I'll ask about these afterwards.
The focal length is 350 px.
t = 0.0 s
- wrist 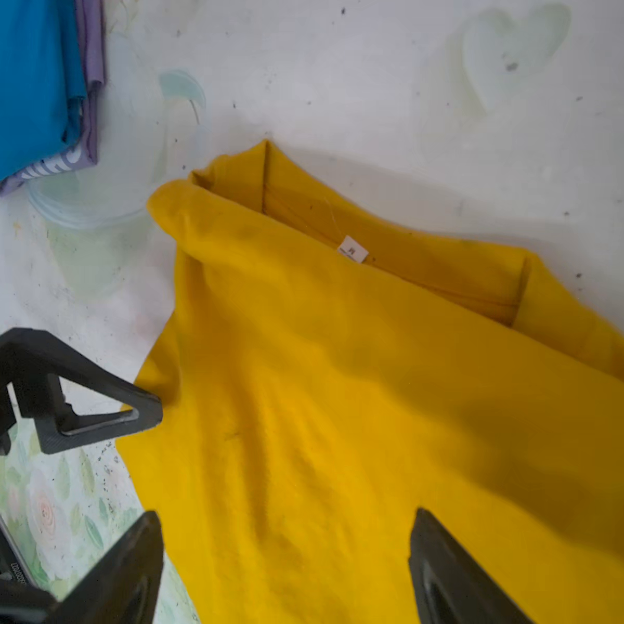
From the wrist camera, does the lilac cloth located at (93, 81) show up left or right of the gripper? left
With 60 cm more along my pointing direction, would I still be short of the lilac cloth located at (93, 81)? no
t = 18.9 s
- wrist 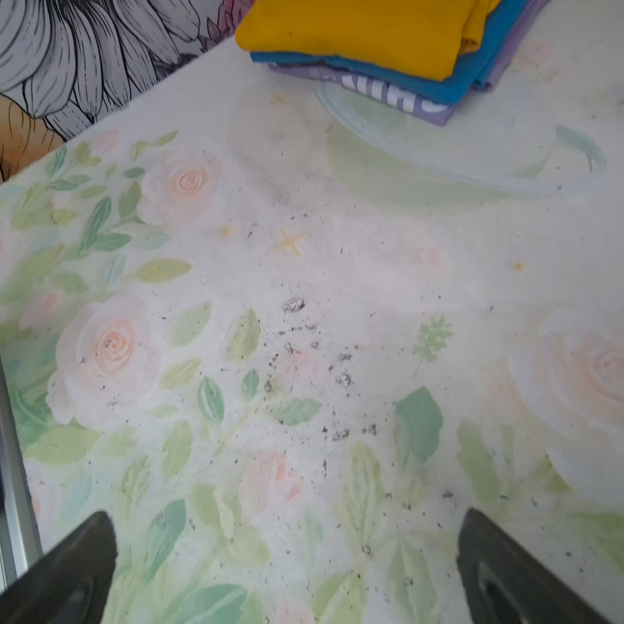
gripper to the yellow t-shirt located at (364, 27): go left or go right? right
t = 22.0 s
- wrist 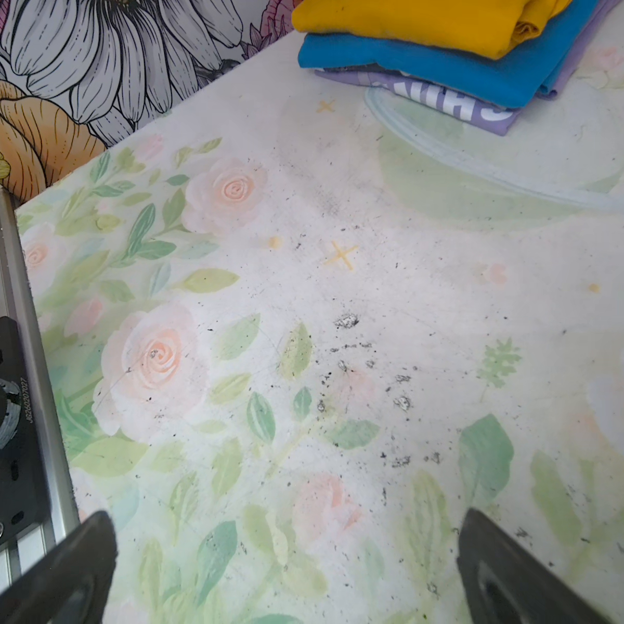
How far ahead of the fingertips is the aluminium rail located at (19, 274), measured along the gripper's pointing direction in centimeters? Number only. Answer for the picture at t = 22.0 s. 31.0
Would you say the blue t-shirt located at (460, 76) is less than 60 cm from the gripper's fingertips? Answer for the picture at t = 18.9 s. yes
